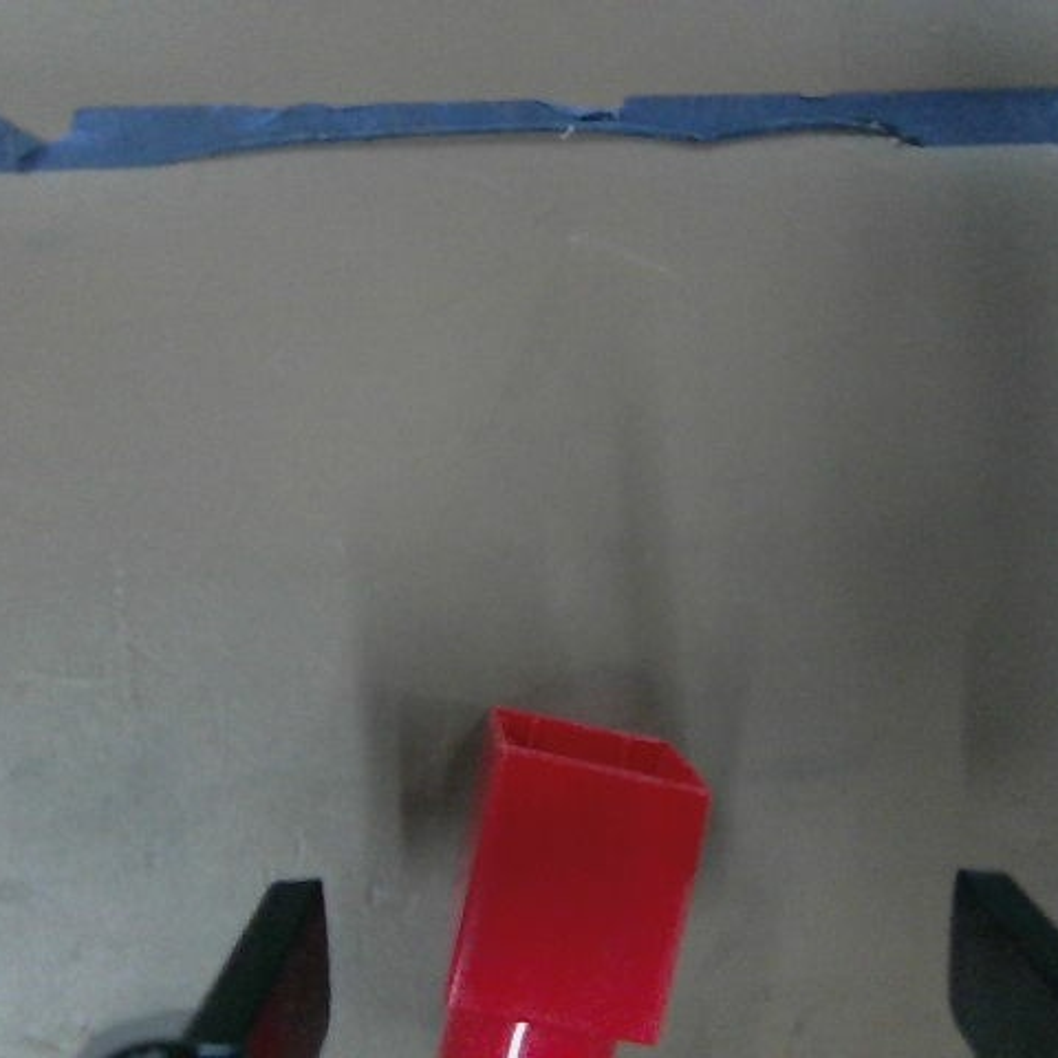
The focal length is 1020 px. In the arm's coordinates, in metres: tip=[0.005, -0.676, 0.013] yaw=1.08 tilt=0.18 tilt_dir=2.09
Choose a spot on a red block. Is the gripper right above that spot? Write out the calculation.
Red block: at (594, 814)
Spot straight below the gripper: (635, 905)
Error right in the picture ≈ -0.009 m
Error up in the picture ≈ 0.018 m
Picture right, in the arm's axes = (cos(yaw), sin(yaw)) = (cos(1.08), sin(1.08)) = (0.471, 0.882)
Picture up, in the arm's axes = (-sin(yaw), cos(yaw)) = (-0.882, 0.471)
Move = error right · picture right + error up · picture up = -0.009 · (0.471, 0.882) + 0.018 · (-0.882, 0.471) = (-0.020, 0.001) m
New position = tip + move = (0.005, -0.676) + (-0.020, 0.001) = (-0.015, -0.675) m
Distance to move = √((-0.020)² + 0.001²) = 0.02002 m
Lined up (within 0.02 m)? 0.02002 ≥ 0.02, so no
